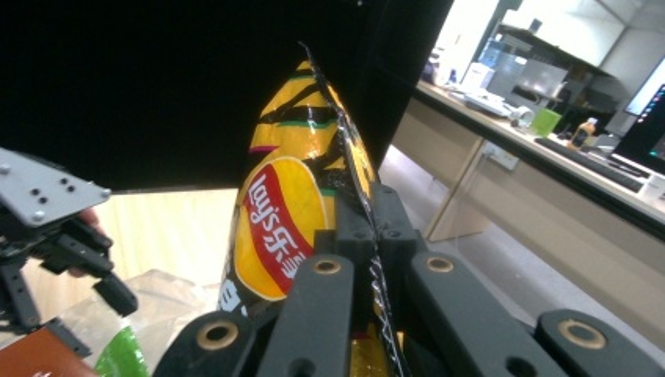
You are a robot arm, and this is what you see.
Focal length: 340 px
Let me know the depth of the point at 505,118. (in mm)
1782
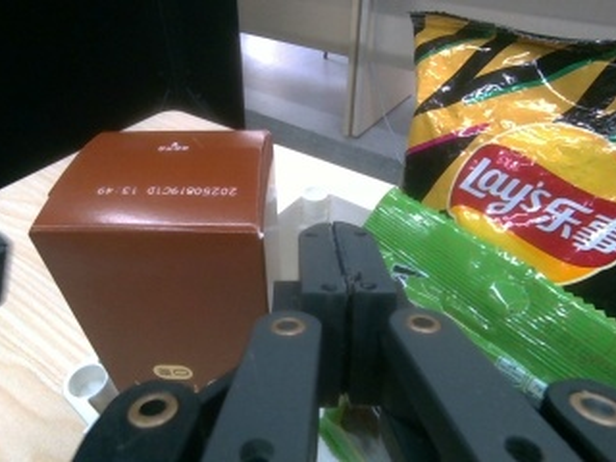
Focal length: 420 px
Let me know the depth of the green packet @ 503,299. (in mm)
132
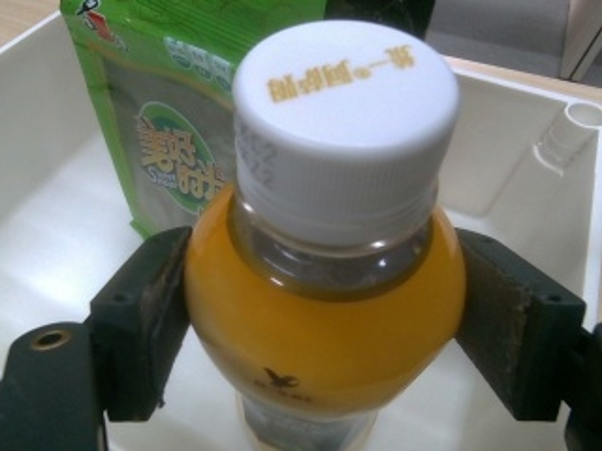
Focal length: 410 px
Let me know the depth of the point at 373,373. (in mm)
62
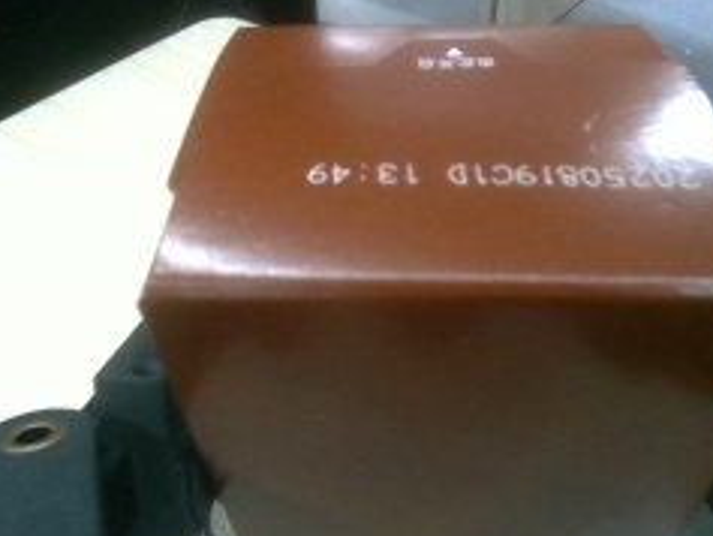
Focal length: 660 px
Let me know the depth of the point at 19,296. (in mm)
312
